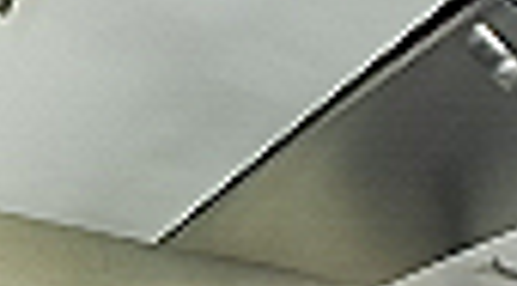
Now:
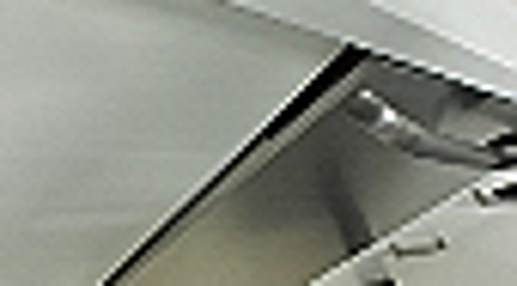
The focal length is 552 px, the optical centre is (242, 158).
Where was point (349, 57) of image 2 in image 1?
out of view
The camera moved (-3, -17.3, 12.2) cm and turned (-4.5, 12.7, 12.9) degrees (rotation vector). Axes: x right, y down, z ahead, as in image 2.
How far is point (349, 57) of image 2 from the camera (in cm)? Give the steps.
Match in image 1: out of view, so can't triangulate
Depth by eye ≈ 48.2 cm
